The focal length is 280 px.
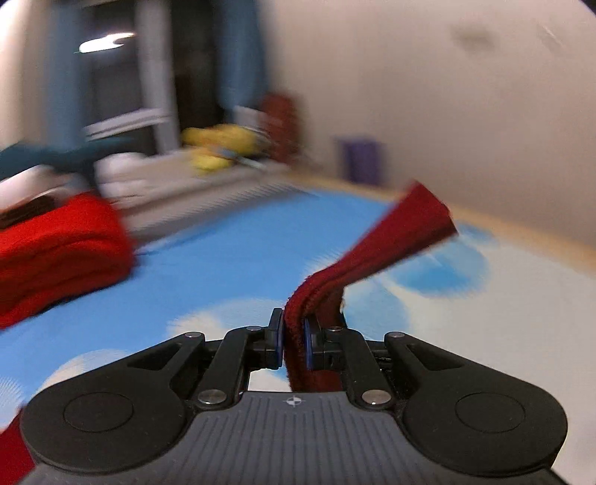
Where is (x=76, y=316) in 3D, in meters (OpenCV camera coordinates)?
(-0.571, 0.176, 0.552)

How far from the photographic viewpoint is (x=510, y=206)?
890 millimetres

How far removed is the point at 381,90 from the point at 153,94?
1.665 m

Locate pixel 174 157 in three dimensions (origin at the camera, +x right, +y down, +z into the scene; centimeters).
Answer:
(-87.4, -66.6, 182.3)

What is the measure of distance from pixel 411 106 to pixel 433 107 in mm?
117

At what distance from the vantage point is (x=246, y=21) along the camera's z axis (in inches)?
61.60

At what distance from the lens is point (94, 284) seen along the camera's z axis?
66.5 centimetres

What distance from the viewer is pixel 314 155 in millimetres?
1563

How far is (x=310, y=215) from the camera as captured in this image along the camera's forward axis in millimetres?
1007

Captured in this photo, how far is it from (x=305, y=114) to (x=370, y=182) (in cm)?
59.2

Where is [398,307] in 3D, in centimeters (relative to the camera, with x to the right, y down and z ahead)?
(18.7, 10.5, 47.5)

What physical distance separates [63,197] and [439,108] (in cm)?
148.4

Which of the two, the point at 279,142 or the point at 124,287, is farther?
the point at 279,142

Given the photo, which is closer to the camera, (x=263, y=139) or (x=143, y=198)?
(x=143, y=198)

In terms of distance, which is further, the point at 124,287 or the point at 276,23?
the point at 276,23

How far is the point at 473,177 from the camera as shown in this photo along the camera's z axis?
0.994 metres

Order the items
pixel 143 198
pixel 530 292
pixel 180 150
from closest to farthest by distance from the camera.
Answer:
pixel 530 292, pixel 143 198, pixel 180 150

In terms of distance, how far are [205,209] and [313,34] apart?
1196mm

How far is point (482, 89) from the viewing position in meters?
0.803

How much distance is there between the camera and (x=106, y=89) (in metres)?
1.481

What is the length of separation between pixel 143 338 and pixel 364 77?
1.449 meters

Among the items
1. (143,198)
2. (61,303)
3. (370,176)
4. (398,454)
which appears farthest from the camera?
(370,176)

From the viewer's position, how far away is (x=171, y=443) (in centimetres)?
4.0
